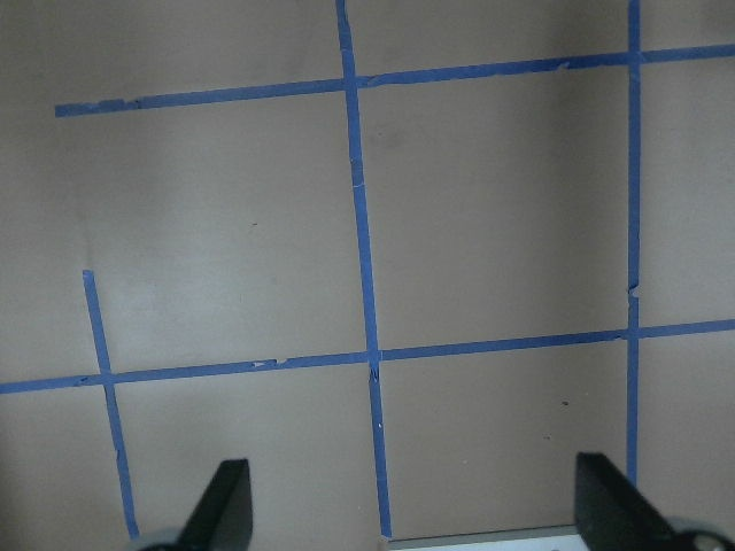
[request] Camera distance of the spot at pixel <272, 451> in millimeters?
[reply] 507
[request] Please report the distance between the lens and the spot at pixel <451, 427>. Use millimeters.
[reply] 503
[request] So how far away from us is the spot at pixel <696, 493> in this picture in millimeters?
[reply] 518
